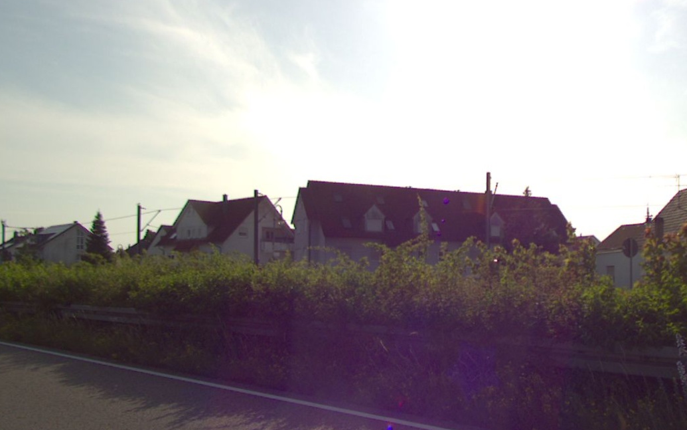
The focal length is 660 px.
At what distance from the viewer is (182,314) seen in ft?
37.1

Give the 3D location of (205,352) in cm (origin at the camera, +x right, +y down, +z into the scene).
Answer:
(-205, 202, 1017)

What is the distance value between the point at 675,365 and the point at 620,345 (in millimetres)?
491

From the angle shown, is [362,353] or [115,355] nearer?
[362,353]

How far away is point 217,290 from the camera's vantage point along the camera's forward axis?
10.7 m

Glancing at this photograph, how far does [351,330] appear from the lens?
8.46 meters

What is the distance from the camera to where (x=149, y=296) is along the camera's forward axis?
12.3 metres

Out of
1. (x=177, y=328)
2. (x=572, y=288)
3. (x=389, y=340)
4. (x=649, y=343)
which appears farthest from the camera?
(x=177, y=328)

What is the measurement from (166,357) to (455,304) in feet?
16.5

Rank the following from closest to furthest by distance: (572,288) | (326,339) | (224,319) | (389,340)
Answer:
(572,288), (389,340), (326,339), (224,319)

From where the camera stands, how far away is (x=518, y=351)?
660cm

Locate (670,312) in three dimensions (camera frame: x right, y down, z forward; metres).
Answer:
(3.02, 0.87, 5.77)

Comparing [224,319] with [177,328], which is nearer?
[224,319]

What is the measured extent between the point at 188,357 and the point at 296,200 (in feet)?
188

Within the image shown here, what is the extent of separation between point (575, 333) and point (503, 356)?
886 millimetres

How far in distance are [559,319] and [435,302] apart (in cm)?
174

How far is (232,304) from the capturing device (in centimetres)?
1035

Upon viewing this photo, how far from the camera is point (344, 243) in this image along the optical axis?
62.6 metres

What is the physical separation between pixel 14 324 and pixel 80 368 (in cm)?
712

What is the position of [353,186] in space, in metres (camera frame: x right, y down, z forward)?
(1.19, -2.79, 68.64)

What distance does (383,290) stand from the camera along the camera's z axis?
28.1 ft

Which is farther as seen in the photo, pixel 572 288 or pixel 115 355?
pixel 115 355

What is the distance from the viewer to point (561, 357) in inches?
242
